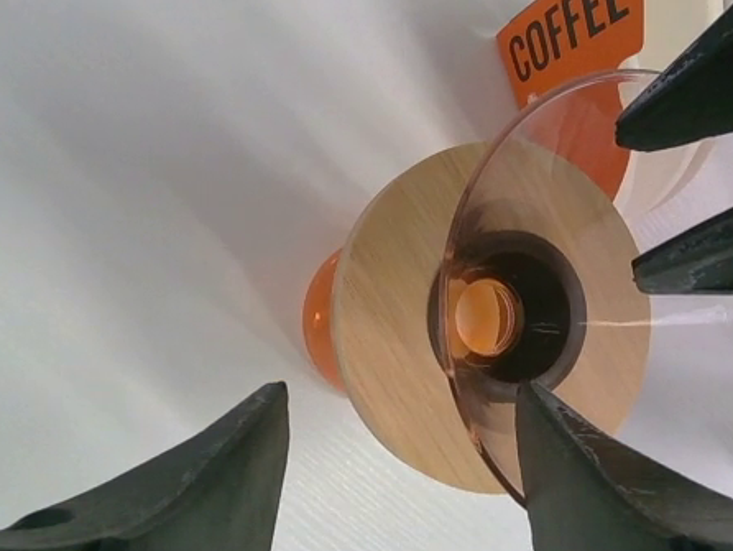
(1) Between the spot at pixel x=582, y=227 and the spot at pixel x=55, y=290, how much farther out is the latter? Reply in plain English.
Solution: The spot at pixel x=55, y=290 sits deeper in the scene than the spot at pixel x=582, y=227, by 8.1 cm.
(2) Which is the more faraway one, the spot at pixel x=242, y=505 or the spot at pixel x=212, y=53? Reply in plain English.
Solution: Between the spot at pixel x=212, y=53 and the spot at pixel x=242, y=505, the one that lies farther from the camera is the spot at pixel x=212, y=53.
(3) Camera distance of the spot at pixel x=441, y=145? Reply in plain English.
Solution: The distance from the camera to the spot at pixel x=441, y=145 is 36.6 cm.
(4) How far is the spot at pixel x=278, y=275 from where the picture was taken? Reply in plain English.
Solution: In camera coordinates, the spot at pixel x=278, y=275 has a depth of 33.5 cm.
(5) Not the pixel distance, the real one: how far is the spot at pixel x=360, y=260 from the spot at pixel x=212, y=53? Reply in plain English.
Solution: The distance from the spot at pixel x=360, y=260 to the spot at pixel x=212, y=53 is 18.4 cm.
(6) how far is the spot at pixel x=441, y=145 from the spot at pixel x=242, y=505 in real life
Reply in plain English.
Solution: The segment joining the spot at pixel x=242, y=505 and the spot at pixel x=441, y=145 has a length of 29.0 cm.
